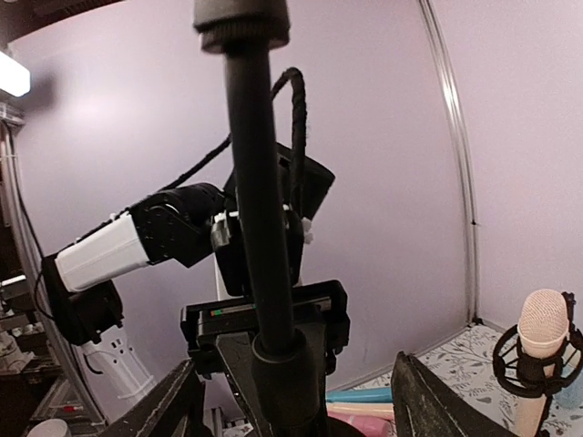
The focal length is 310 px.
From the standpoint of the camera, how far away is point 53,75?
0.460 m

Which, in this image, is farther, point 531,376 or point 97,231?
point 97,231

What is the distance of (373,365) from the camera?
28.07 inches

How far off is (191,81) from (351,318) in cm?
61.2

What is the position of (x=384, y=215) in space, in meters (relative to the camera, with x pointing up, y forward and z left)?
(0.003, 0.679, -0.207)

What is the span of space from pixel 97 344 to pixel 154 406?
375 millimetres

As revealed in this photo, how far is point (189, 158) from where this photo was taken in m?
0.558

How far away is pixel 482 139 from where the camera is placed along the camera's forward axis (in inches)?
25.57

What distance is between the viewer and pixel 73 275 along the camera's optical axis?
311 mm

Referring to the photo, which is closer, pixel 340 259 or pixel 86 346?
pixel 86 346

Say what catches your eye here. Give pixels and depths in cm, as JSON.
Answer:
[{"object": "beige microphone", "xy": [543, 332], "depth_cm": 18.5}, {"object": "pole", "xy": [260, 200], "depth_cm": 7.3}]

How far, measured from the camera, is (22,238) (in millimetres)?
456

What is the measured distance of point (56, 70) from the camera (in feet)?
1.512

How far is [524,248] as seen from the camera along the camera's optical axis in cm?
58.5

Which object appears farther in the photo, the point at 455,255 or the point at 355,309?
the point at 455,255

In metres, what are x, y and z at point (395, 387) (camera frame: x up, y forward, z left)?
(-0.045, 0.070, -0.027)

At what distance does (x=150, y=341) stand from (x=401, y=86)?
0.804 m

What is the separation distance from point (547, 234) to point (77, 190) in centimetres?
97.3
